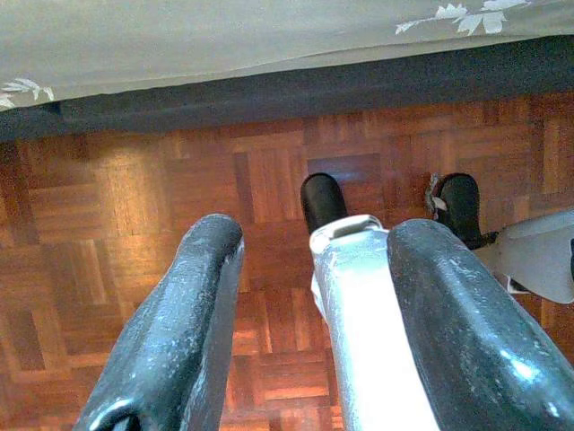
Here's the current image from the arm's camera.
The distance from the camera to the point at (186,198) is 65.9 cm.
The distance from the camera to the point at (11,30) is 23.1 cm.
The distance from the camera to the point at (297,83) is 37.1 cm.
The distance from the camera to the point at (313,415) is 72.4 cm.
